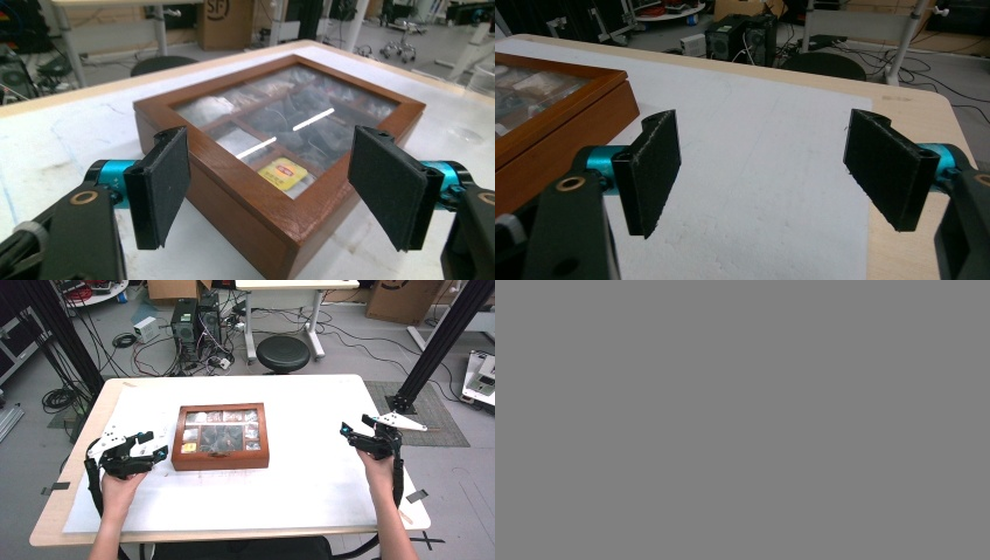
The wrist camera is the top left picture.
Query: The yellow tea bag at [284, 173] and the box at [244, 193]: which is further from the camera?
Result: yellow tea bag
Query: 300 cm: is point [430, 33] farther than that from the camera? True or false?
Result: true
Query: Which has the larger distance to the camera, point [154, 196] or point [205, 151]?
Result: point [205, 151]
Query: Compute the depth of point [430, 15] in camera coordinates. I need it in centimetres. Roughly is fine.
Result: 401
